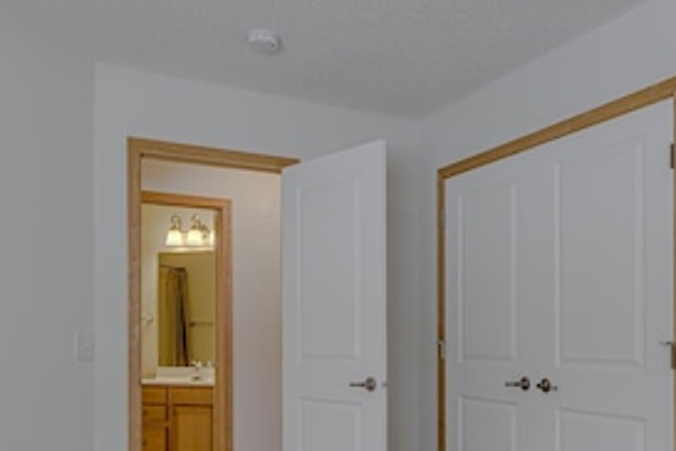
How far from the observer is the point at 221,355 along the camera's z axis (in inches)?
182

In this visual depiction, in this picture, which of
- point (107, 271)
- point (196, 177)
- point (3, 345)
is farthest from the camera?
point (196, 177)

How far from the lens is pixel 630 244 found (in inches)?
101

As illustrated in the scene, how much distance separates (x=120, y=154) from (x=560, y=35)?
2050 millimetres

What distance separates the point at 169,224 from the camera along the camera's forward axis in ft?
20.3

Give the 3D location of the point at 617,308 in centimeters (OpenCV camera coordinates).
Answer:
(110, 33, 257)

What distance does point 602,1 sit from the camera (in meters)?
2.63

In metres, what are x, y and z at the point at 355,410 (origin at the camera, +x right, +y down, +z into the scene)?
(0.09, 0.88, 3.14)

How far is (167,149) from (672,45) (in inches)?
88.9

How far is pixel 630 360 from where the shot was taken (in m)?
2.48

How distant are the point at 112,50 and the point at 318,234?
1209mm

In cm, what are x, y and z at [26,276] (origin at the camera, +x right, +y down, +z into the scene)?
(-125, 23, 287)

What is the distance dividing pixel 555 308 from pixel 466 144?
1119 millimetres

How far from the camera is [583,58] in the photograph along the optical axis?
2.91 metres

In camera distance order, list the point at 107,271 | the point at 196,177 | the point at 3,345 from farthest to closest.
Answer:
the point at 196,177, the point at 107,271, the point at 3,345

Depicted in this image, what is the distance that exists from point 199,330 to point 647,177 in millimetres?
4495

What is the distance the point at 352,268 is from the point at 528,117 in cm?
107

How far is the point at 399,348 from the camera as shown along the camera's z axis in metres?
3.81

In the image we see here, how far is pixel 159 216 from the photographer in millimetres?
6212

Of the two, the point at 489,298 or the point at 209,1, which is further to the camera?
the point at 489,298

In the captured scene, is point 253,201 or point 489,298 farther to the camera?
point 253,201

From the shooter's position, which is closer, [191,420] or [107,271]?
[107,271]

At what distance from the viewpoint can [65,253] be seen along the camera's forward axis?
3096 millimetres
